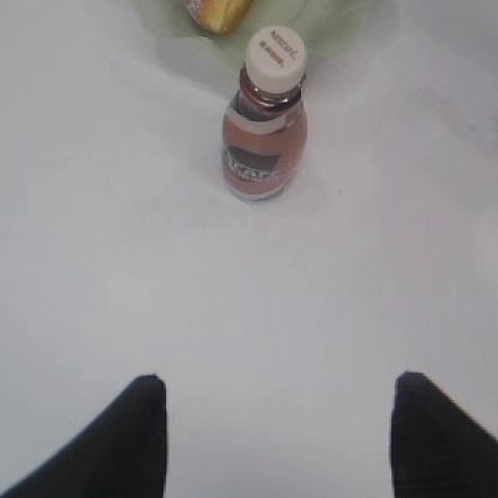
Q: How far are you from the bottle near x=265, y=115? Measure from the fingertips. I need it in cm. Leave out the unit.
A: 25.9
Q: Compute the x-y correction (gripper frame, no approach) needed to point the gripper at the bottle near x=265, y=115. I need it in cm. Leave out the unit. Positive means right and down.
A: (-0.5, -2.3)
